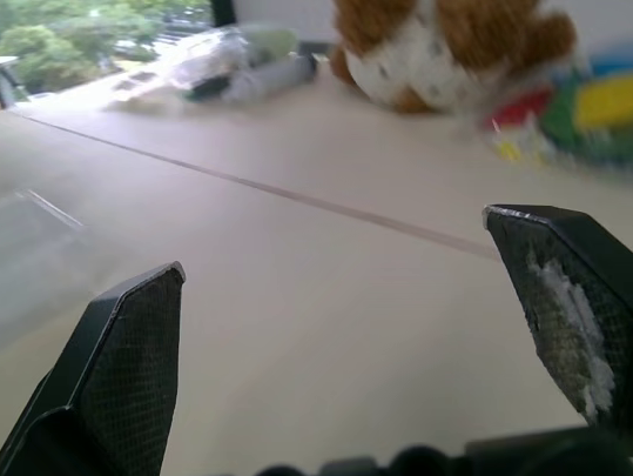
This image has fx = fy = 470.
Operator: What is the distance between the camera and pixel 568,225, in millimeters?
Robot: 76
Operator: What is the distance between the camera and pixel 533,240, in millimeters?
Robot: 82
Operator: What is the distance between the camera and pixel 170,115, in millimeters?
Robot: 554
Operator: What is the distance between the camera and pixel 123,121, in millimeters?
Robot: 559
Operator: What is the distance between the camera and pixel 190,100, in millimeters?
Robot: 587
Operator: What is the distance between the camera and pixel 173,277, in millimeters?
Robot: 98
